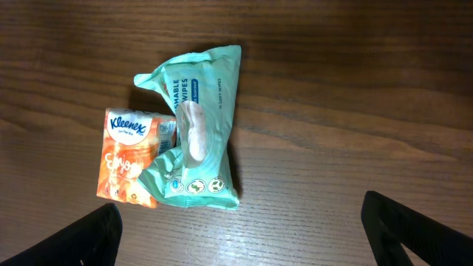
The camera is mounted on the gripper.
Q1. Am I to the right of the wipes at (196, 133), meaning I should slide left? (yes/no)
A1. yes

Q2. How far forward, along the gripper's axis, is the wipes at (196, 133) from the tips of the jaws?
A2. 76 millimetres

